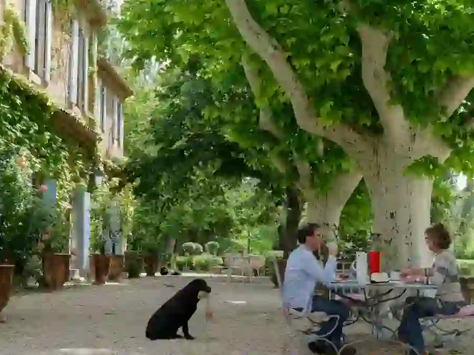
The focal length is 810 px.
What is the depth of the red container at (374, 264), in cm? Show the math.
Endpoints: (370, 250), (371, 274)
Physical size ≈ 25.3 cm
Apparent size = √((371 - 370)² + (274 - 250)²) = 24 px
Depth = focal length × physical size / apparent size = 810 × 25.3 / 24 = 853.9 cm
